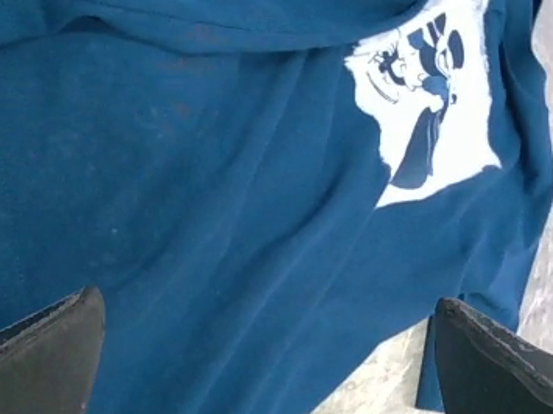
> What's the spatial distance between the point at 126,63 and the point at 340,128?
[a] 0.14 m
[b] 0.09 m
[a]
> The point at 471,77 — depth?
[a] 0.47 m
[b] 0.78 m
[a]
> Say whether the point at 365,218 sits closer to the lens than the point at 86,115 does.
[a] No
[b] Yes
[a]
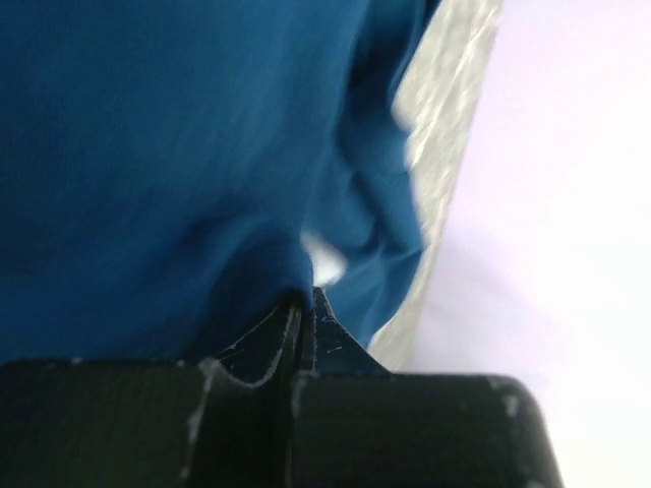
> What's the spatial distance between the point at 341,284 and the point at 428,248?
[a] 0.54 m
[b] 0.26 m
[b]
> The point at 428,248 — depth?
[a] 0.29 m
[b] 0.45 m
[b]
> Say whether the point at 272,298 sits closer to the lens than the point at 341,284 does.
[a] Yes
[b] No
[a]
